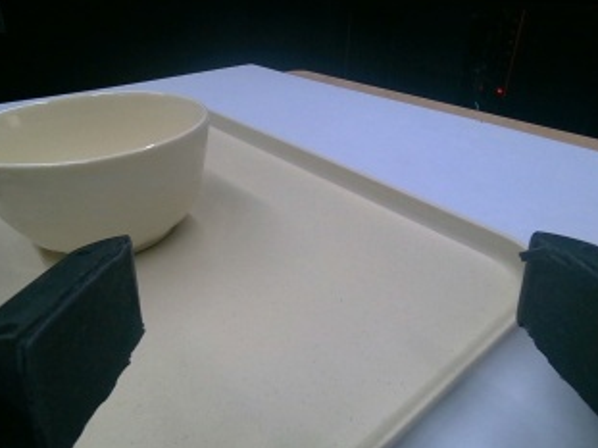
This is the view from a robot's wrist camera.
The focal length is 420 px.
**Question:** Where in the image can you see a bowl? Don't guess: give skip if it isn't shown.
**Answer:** (87,168)

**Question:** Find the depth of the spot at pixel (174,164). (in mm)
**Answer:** 194mm

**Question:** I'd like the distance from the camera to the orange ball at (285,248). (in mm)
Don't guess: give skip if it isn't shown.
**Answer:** skip

